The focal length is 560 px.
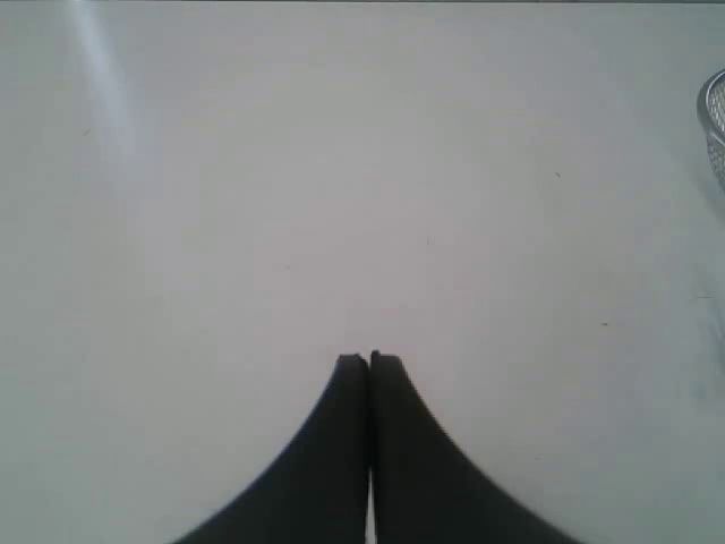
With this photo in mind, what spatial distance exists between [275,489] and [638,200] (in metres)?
0.369

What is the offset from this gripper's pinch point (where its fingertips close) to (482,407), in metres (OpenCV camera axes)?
(0.054, 0.042, 0.139)

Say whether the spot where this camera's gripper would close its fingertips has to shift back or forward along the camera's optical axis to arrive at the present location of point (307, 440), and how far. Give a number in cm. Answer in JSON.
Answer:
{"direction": "back", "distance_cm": 3.7}

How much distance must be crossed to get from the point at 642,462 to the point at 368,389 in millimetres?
195

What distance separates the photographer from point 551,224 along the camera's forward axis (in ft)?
1.171

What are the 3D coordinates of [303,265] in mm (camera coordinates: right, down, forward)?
(-34, 11, 330)

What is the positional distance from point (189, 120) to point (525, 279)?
0.988ft

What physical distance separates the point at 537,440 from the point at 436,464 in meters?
0.191

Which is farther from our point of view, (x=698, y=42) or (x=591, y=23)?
(x=591, y=23)

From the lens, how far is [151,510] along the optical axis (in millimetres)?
224

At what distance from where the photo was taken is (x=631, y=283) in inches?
12.50

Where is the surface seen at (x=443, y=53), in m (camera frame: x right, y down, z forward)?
(0.083, -0.194, 0.564)

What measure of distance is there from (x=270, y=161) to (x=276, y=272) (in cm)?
12.2

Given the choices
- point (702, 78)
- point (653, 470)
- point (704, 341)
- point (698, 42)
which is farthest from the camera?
point (698, 42)

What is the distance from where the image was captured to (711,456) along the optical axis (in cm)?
24.1

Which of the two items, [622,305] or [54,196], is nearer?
[622,305]

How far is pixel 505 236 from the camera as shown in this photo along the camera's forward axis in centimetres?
35.0

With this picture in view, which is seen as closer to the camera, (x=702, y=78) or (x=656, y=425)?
(x=656, y=425)

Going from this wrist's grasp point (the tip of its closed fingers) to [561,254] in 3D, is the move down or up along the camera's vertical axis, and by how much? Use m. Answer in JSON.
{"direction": "up", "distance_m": 0.027}

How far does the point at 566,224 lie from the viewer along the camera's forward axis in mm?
357

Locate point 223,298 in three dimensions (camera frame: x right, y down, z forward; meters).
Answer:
(-0.076, 0.029, 0.310)

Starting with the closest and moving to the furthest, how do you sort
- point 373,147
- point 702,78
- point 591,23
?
point 373,147
point 702,78
point 591,23

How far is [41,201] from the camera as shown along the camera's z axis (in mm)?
376

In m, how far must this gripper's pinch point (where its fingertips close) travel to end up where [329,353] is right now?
0.165

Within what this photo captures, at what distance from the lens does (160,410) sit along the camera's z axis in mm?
257

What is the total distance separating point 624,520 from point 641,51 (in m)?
0.481

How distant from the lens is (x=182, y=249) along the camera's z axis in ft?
1.116
